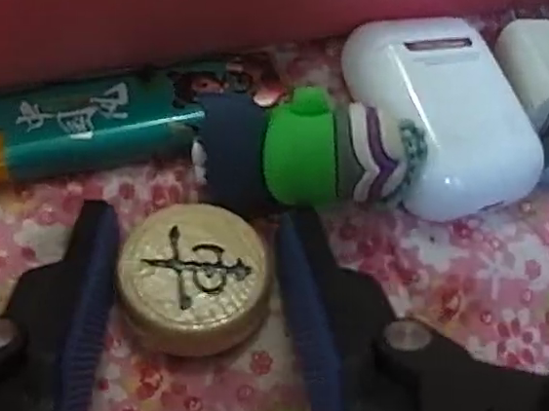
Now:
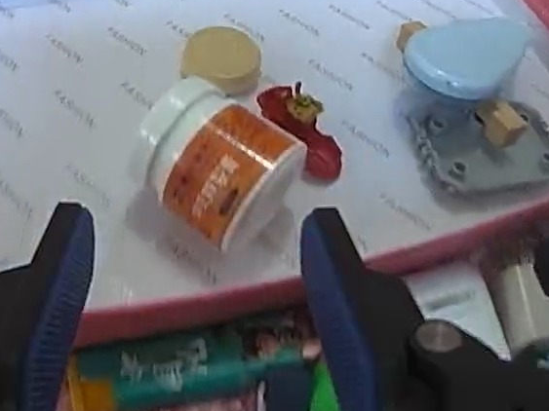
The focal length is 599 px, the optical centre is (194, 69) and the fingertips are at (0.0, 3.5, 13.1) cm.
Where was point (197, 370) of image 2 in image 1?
[114, 119]
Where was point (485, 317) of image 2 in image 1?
[486, 68]
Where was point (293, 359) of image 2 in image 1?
[240, 107]
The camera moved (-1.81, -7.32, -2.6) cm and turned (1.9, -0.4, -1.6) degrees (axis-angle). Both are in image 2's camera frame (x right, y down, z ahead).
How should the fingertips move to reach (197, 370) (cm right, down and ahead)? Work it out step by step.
In image 1: (114, 119)
Lens distortion: too large to triangulate
Depth by eye ≈ 15.8 cm
Right of the camera ≈ 0.1 cm
Down from the camera ≈ 8.7 cm
From the fingertips = (right, down, depth) - fingertips = (0.1, 8.7, 15.8) - (0.0, 3.5, 13.1) = (0.1, 5.2, 2.7) cm
Would closing now pinch that exact spot? no
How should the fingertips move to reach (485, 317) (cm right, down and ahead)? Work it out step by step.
In image 1: (486, 68)
Lens distortion: too large to triangulate
Depth by eye ≈ 16.3 cm
Right of the camera ≈ 9.3 cm
Down from the camera ≈ 7.9 cm
From the fingertips = (right, down, depth) - fingertips = (9.3, 7.9, 16.3) - (0.0, 3.5, 13.1) = (9.3, 4.4, 3.2) cm
Would closing now pinch that exact spot? no
